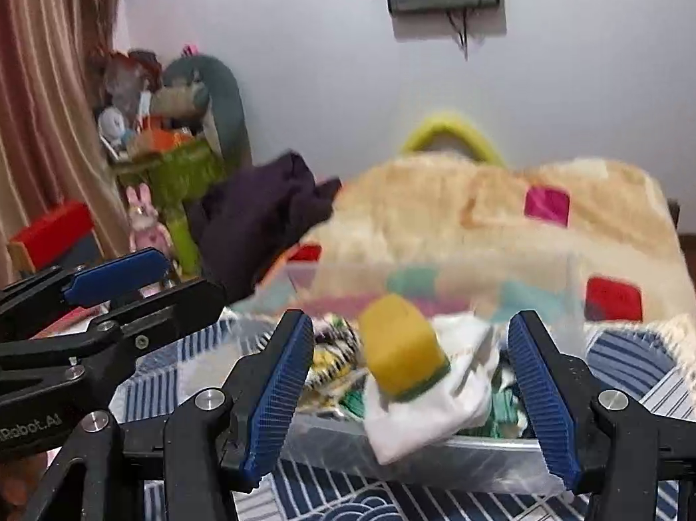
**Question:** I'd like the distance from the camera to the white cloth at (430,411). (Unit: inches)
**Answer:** It's 7.3 inches away.

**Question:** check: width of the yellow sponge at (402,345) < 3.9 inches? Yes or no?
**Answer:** Yes

